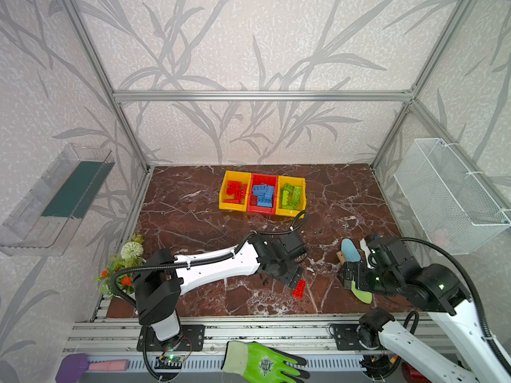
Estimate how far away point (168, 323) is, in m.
0.573
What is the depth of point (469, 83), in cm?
74.8
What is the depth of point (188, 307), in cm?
81.2
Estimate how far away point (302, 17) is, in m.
0.781
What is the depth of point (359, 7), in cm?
75.7
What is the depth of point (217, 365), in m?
0.710
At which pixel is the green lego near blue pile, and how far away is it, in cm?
(297, 193), 109.0 cm
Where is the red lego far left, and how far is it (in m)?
(240, 194), 1.085 m
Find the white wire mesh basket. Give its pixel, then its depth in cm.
(466, 220), 61.3 cm
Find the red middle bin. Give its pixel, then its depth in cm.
(256, 179), 111.2 cm
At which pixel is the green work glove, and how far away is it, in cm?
(257, 362), 69.9 cm
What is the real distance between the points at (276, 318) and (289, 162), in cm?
73.4
